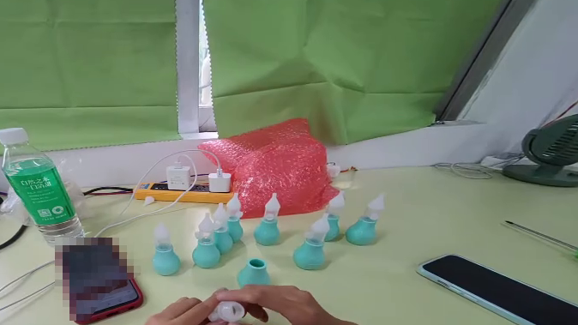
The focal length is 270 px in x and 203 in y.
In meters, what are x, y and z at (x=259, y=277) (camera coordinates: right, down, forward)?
(-0.025, 0.166, 0.290)

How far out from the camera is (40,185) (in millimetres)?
265

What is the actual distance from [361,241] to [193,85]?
52.5 centimetres

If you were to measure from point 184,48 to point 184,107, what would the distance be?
0.139m

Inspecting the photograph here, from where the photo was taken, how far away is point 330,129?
28.63 inches

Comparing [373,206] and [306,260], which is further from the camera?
[373,206]

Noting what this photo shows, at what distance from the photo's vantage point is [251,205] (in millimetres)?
496

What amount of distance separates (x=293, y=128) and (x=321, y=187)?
0.182 meters

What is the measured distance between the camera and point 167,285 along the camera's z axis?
0.910 feet

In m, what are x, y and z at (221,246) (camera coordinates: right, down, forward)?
(-0.082, 0.148, 0.355)

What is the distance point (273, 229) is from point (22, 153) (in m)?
0.370

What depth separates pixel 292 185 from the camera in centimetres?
53.7

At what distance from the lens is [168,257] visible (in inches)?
11.83

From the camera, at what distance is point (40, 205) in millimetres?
270

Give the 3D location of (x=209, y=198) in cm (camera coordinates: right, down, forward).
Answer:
(-14.6, 8.7, 52.9)

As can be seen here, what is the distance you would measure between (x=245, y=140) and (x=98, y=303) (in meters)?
0.487

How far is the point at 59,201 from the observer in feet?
0.942

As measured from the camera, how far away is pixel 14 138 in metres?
0.255

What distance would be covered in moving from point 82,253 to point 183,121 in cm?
45.8
